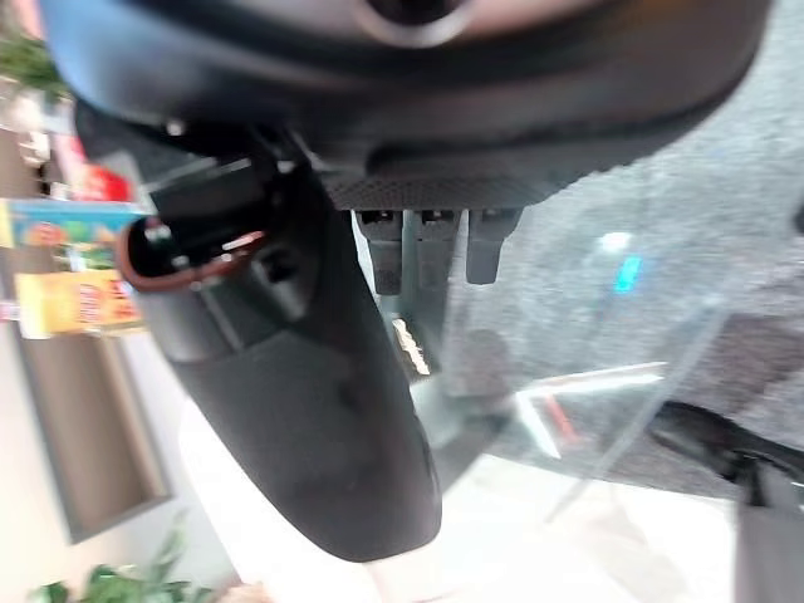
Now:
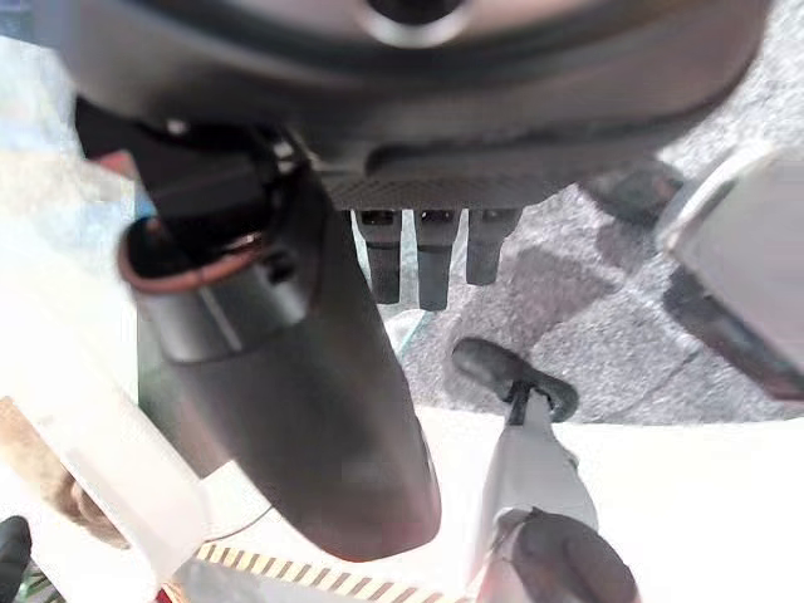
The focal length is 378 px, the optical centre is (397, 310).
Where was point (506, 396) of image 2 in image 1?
[727, 471]
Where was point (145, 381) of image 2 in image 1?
hidden
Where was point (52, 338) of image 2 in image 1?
hidden
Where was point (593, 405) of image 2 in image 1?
out of view
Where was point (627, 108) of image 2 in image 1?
on the gripper
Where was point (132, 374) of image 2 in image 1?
hidden
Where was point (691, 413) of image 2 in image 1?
out of view
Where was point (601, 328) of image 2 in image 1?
out of view
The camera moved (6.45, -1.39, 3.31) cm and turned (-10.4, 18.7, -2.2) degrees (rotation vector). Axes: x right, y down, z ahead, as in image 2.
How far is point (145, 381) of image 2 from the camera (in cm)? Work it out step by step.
Same point in image 1: hidden, so can't triangulate
Depth by eye ≈ 36.4 cm
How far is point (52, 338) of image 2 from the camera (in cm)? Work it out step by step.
Same point in image 1: hidden, so can't triangulate
Depth by eye ≈ 35.8 cm
